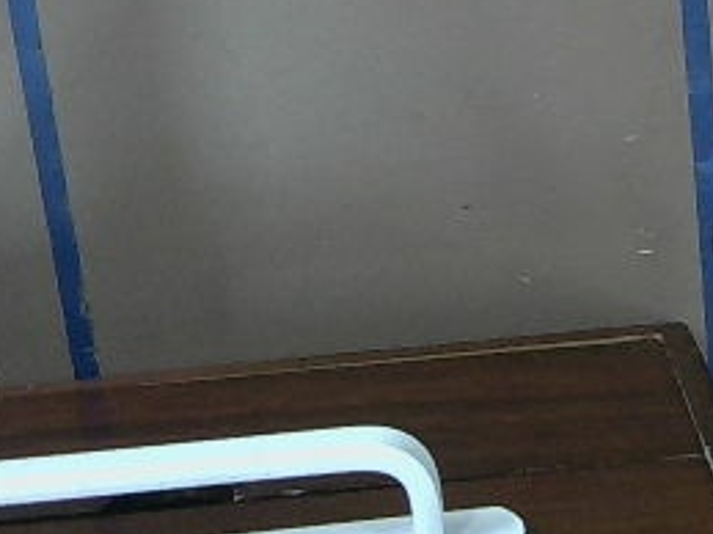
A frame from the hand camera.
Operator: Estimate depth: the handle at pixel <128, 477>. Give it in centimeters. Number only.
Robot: 34.4
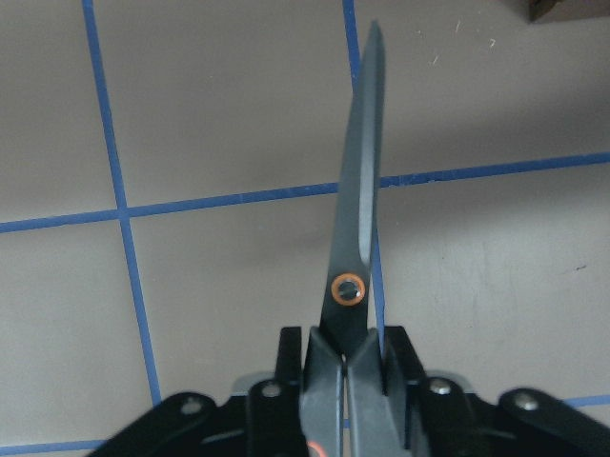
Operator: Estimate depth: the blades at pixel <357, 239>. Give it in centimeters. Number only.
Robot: 13.5
